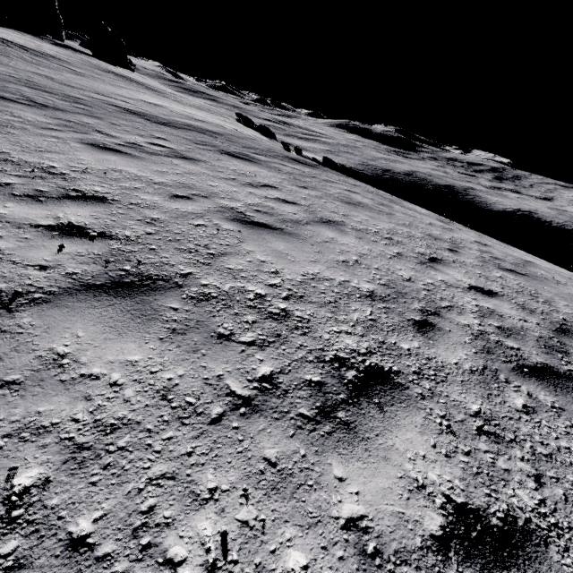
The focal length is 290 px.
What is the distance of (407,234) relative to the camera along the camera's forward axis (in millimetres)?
6699

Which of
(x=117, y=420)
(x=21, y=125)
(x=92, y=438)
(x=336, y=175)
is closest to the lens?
(x=92, y=438)

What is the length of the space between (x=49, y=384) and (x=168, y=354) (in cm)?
65

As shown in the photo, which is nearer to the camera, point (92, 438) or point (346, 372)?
point (92, 438)

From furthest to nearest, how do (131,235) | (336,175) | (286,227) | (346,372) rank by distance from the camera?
(336,175) → (286,227) → (131,235) → (346,372)

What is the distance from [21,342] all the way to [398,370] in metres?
2.76

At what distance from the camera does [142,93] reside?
20.7 metres

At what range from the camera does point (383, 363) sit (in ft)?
8.32

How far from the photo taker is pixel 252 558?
1229 mm

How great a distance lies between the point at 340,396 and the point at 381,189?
8474 cm

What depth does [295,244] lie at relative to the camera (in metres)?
4.31

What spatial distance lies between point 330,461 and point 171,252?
258cm

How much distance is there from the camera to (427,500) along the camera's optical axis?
5.33 feet

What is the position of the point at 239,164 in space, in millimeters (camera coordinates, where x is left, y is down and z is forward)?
(1378, -3582, 8398)

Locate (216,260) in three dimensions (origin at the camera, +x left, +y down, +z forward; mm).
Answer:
(805, -292, 3281)

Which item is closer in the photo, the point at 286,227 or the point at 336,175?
the point at 286,227

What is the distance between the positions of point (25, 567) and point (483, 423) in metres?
2.76

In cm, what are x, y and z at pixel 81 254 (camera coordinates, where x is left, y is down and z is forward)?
(194, -30, 272)

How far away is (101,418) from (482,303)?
4.80 m

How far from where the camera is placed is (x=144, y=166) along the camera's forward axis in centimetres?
566

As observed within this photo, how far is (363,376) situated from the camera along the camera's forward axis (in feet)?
7.57

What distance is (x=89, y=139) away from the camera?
6.36 metres
